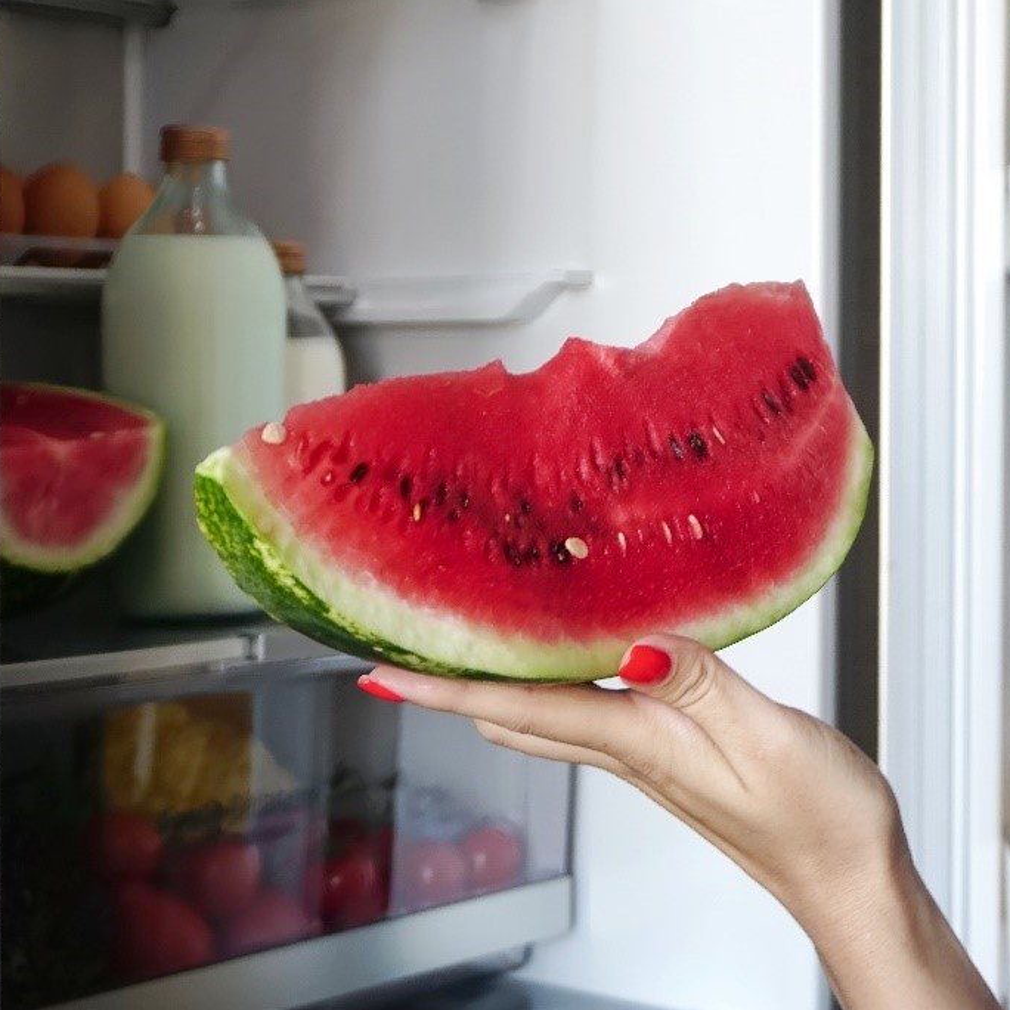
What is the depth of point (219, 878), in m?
1.283
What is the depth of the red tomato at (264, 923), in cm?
129.7
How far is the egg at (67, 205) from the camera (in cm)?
132.4
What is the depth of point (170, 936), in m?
1.229
